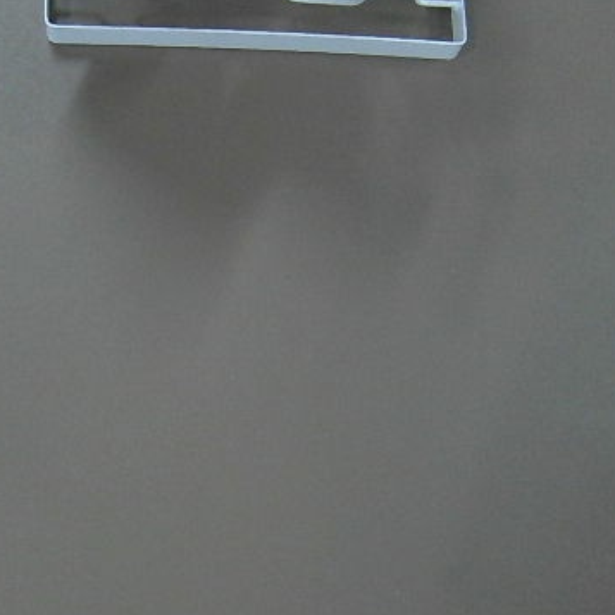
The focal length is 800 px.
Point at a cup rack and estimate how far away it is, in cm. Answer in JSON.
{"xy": [173, 14], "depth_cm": 43.5}
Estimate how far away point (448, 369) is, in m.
0.405
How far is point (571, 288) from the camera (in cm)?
42.2
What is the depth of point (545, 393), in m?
0.407
